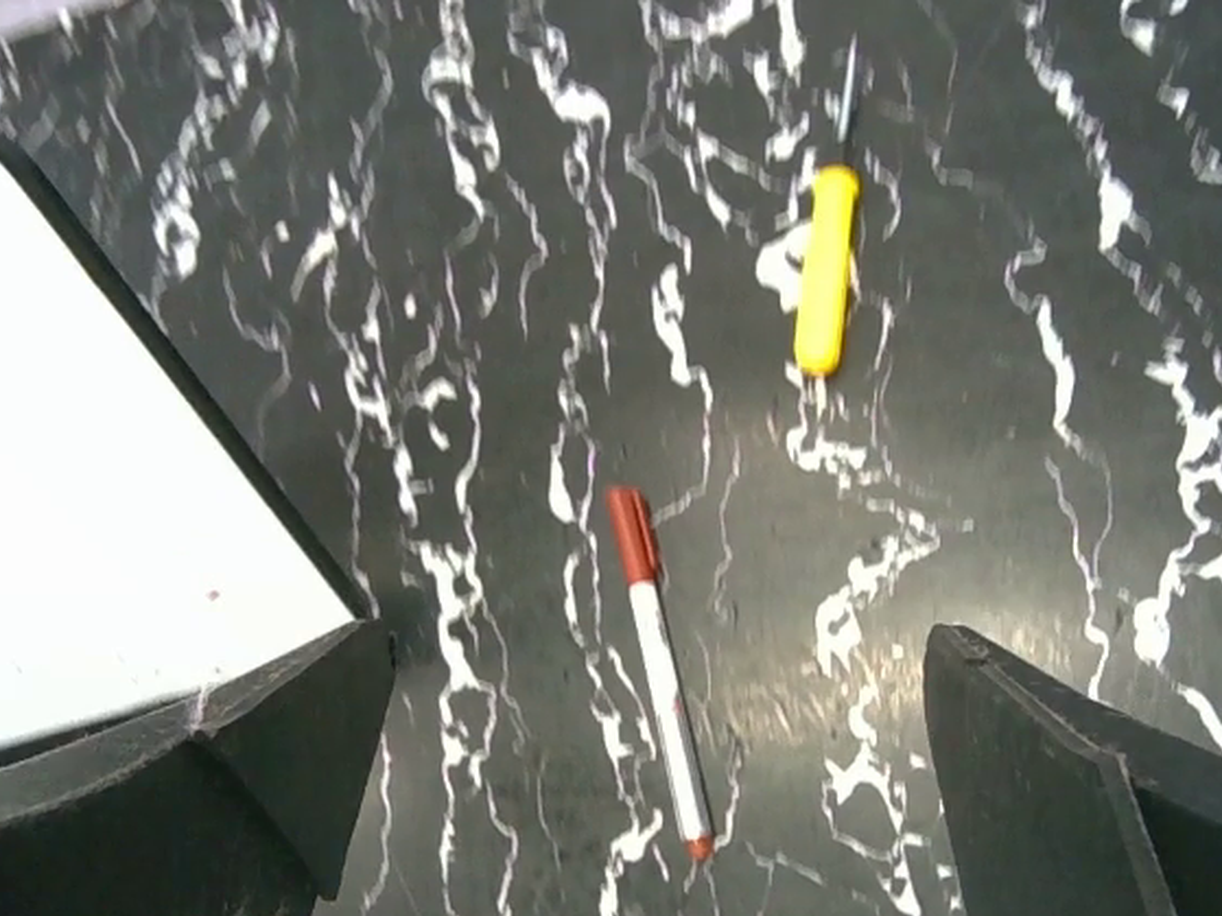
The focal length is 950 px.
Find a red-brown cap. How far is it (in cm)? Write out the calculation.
Pixel: (630, 514)
Edges: (622, 486), (645, 580)
Span in pixels = √((645 − 622)² + (580 − 486)²) = 97 px
Actual span ≈ 3.8 cm
Depth = focal length × actual span ÷ span in pixels = 950 × 3.8 ÷ 97 = 37.2 cm
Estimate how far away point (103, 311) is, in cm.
27.1
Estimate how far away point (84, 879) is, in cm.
7.5
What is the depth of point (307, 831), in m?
0.118
